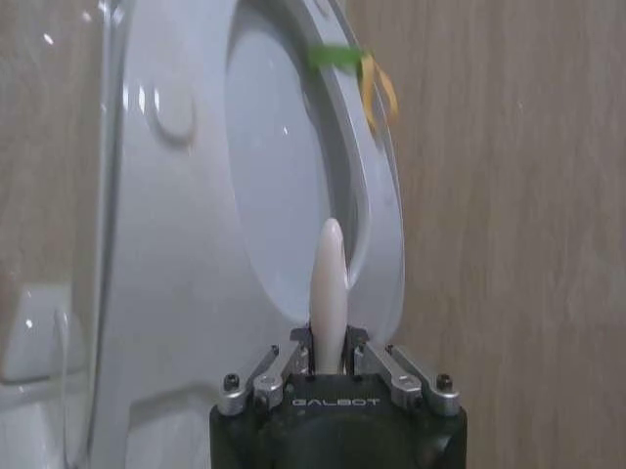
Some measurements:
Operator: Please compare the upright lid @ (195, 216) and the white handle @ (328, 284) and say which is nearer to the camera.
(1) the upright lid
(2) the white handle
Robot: (2)
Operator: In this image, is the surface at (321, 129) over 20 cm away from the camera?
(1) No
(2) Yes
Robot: (2)
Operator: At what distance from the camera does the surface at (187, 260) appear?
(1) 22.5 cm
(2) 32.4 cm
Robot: (1)
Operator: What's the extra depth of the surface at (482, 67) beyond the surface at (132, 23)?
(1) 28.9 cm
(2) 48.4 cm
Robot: (2)
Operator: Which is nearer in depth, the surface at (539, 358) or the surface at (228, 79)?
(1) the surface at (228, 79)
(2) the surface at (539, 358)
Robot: (1)
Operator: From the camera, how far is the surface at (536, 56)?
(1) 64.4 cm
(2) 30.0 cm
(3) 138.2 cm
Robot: (1)
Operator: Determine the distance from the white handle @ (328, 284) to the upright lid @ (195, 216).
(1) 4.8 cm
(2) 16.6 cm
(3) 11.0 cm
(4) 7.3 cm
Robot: (3)
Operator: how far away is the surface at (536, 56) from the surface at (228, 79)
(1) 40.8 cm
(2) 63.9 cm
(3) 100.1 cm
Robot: (2)
